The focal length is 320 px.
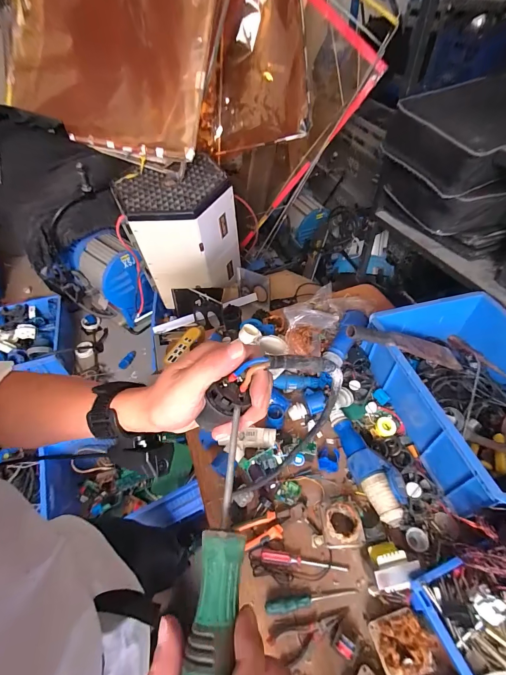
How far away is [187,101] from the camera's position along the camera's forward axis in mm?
1257

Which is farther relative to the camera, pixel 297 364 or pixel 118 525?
pixel 118 525

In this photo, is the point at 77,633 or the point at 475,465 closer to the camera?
the point at 77,633

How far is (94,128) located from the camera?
4.559 feet

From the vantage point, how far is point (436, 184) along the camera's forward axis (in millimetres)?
866

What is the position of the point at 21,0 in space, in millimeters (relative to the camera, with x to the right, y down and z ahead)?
(-1063, -1544, 1447)

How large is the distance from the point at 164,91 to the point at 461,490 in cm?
165.8

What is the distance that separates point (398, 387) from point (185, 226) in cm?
99.3

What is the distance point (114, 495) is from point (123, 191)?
4.055ft

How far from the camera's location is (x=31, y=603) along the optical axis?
12.25 inches

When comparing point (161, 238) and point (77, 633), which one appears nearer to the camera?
point (77, 633)

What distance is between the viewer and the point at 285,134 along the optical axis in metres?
1.454

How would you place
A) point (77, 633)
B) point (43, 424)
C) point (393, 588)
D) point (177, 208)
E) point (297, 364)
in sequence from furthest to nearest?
point (177, 208) → point (393, 588) → point (77, 633) → point (43, 424) → point (297, 364)

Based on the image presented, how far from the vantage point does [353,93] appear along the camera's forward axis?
1387mm

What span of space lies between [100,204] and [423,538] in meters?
1.872

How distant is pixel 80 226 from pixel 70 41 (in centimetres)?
88.6

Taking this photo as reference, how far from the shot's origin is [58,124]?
1.349 metres

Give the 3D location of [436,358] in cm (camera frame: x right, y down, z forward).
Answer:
(47.3, 5.5, 81.6)

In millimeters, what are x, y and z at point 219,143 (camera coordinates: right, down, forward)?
(-165, -950, 1546)

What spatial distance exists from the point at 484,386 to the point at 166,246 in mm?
1245

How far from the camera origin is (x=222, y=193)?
1.342 m

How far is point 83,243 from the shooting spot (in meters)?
1.812

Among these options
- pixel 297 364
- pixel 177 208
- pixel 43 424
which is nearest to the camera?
pixel 297 364
